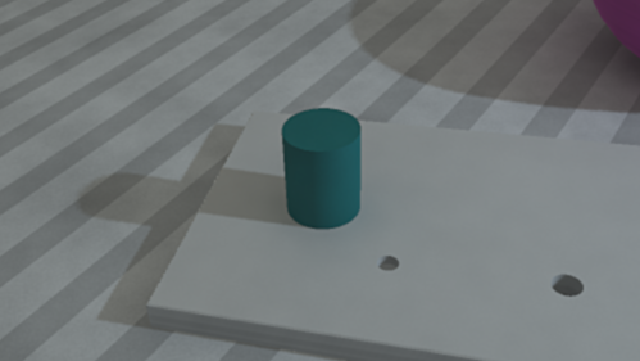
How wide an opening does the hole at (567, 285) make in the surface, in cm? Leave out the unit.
0.9
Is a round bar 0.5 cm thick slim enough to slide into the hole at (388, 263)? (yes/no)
Yes.
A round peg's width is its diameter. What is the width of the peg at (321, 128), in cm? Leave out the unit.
2.6
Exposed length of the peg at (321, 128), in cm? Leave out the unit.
3.2
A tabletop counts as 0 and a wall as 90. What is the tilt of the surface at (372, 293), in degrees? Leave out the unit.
0
